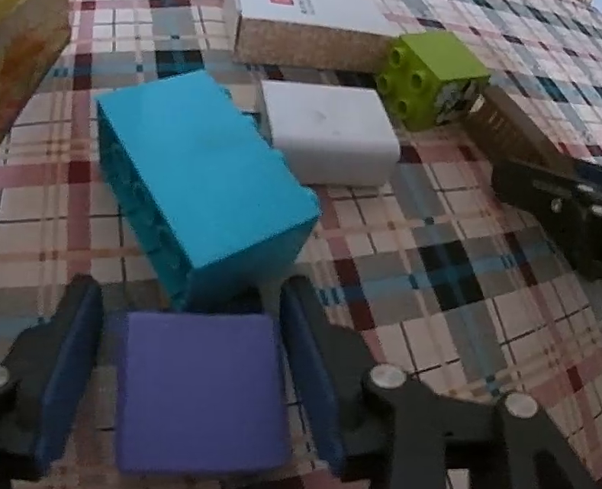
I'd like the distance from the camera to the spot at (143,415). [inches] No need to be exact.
about 4in

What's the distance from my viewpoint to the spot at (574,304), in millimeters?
about 177mm

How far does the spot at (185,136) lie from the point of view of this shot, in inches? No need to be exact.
about 5in

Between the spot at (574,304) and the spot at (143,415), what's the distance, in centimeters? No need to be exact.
about 17cm

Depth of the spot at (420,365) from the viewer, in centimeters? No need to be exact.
about 14cm

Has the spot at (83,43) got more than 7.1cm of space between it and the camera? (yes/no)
yes

